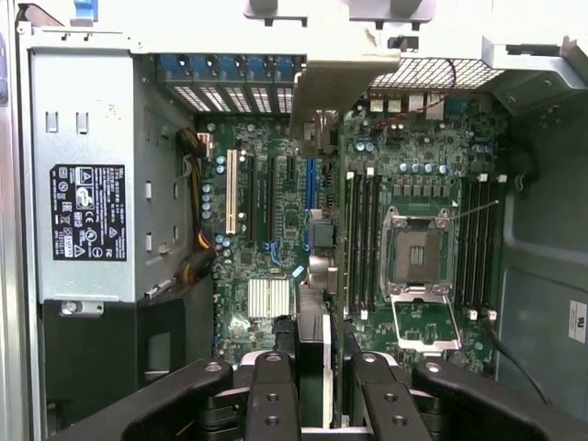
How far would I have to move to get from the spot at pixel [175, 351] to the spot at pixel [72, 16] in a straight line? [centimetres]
About 24.4 centimetres
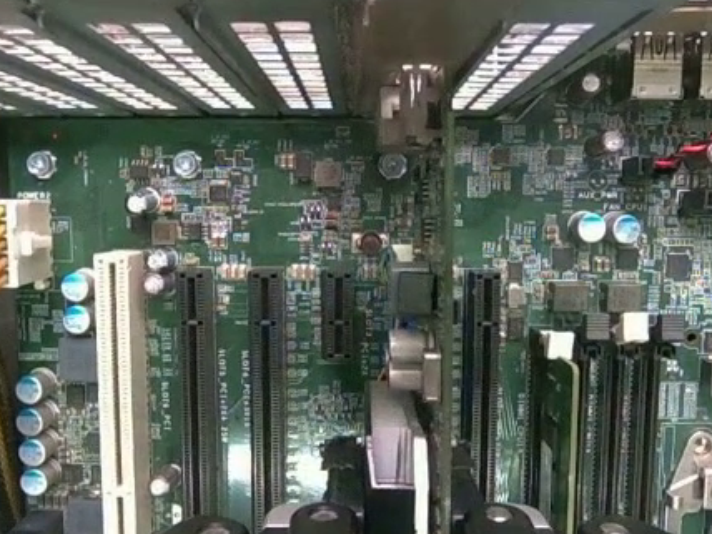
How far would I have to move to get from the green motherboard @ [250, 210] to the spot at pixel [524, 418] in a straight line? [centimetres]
About 10.0 centimetres
